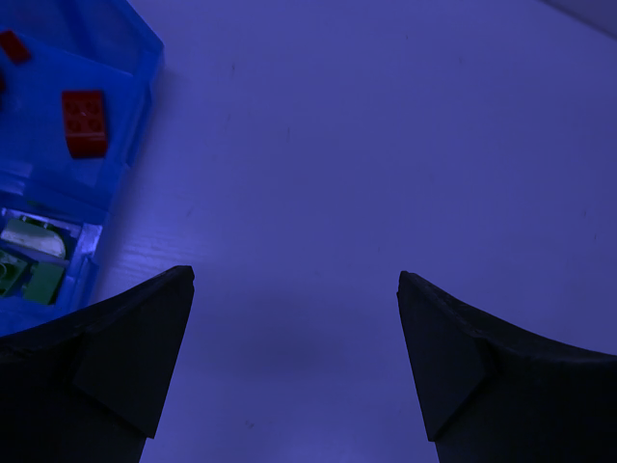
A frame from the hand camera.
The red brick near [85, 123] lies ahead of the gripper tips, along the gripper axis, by 0.198 meters.
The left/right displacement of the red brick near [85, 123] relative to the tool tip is 0.190 meters to the left.
